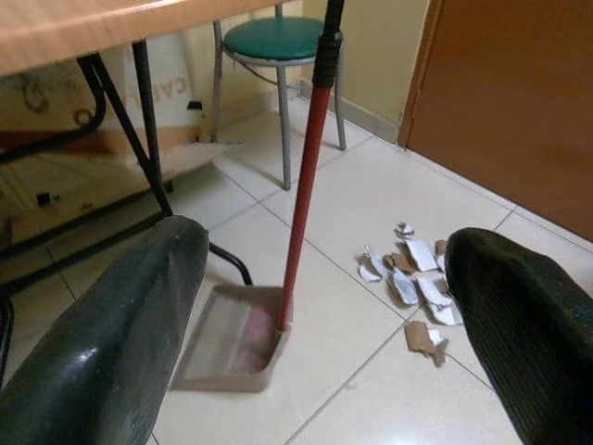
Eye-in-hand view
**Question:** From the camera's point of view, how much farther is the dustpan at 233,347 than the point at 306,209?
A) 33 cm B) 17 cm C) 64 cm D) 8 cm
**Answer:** A

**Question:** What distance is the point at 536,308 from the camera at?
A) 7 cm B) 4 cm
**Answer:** A

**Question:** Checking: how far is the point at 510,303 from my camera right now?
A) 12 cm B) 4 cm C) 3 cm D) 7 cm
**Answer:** D

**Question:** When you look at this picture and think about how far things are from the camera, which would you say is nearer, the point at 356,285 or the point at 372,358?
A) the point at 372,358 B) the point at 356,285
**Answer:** A

